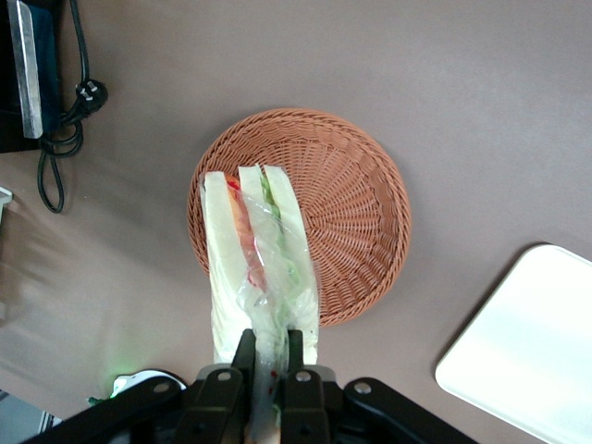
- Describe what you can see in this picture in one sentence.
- A black gripper holds a plastic-wrapped sandwich over a round reddish-brown wicker basket on a greyish surface, with a white rounded rectangular object to the right and a black cable with a plug at the upper left.
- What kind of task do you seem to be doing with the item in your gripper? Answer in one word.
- Placing
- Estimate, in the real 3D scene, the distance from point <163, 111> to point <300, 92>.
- 0.198 metres
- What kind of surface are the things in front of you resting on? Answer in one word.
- Table
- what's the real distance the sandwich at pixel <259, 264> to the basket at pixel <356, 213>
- 0.339 metres
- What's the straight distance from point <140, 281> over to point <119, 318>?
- 0.093 metres
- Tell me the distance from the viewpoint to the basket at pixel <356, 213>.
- 0.482 metres
